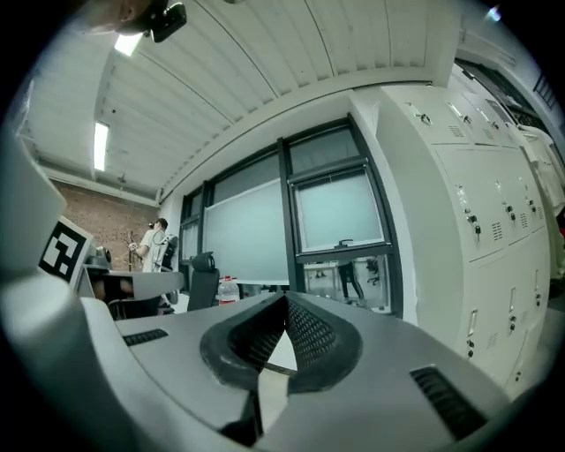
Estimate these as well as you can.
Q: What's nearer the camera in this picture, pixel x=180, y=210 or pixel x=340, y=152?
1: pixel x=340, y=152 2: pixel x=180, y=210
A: 1: pixel x=340, y=152
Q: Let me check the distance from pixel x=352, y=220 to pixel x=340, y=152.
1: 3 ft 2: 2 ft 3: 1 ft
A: 1: 3 ft
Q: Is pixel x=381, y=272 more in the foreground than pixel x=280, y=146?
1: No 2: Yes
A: 2: Yes
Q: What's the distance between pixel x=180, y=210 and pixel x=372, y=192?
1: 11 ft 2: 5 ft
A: 1: 11 ft
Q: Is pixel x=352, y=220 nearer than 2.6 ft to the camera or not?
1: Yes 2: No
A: 2: No
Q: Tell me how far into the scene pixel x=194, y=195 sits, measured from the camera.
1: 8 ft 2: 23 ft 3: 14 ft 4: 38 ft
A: 1: 8 ft
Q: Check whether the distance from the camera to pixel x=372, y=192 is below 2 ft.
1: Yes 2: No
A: 2: No
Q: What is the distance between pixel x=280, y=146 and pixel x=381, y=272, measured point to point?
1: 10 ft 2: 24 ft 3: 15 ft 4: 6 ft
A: 4: 6 ft
